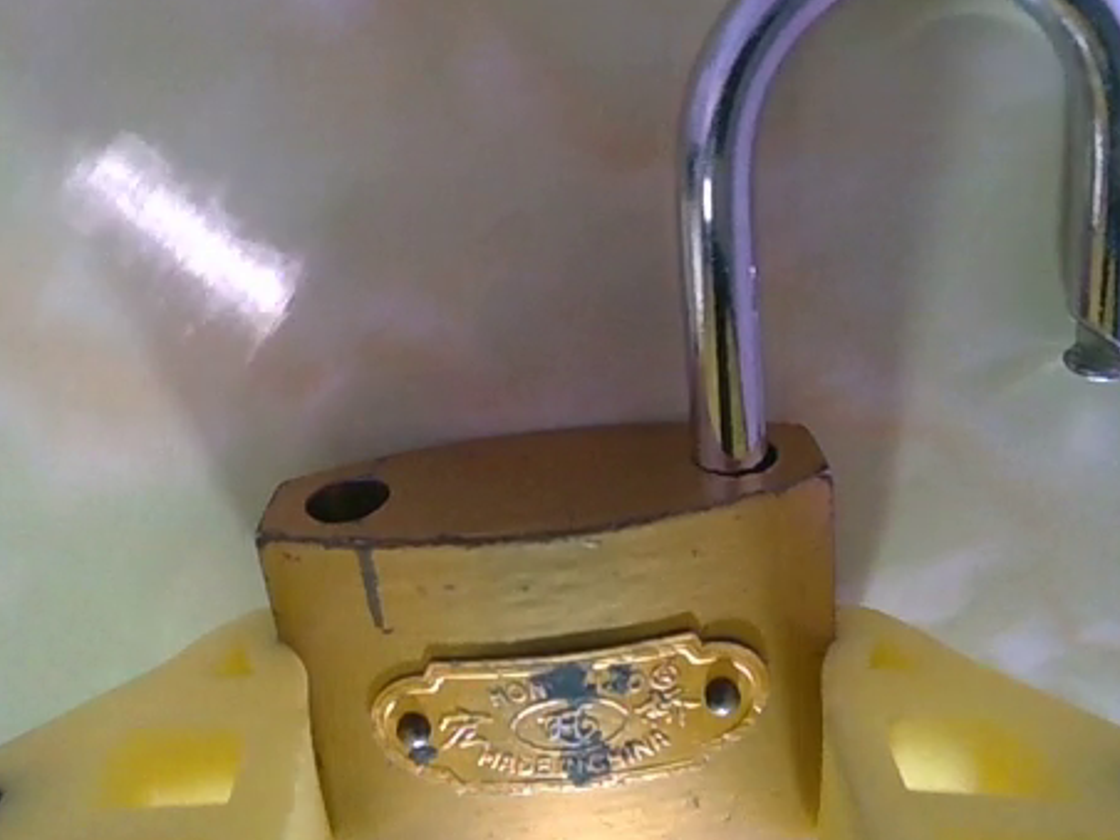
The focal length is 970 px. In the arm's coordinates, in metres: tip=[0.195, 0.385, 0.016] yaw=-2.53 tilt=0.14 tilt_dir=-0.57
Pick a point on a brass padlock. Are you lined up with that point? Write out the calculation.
Brass padlock: at (568, 613)
Where the gripper would land: (567, 672)
Gap right in the picture ≈ 0.001 m
Gap up in the picture ≈ 0.017 m
Picture right, in the arm's axes = (cos(yaw), sin(yaw)) = (cos(-2.53), sin(-2.53)) = (-0.819, -0.574)
Picture up, in the arm's axes = (-sin(yaw), cos(yaw)) = (0.574, -0.819)
Move = gap right × picture right + gap up × picture up = 0.001 × (-0.819, -0.574) + 0.017 × (0.574, -0.819) = (0.009, -0.014) m
Target = tip + move = (0.195, 0.385) + (0.009, -0.014) = (0.204, 0.371) m
Distance to move = √(0.009² + (-0.014)²) = 0.017 m
Lined up (within 0.02 m)? 0.017 < 0.02, so yes
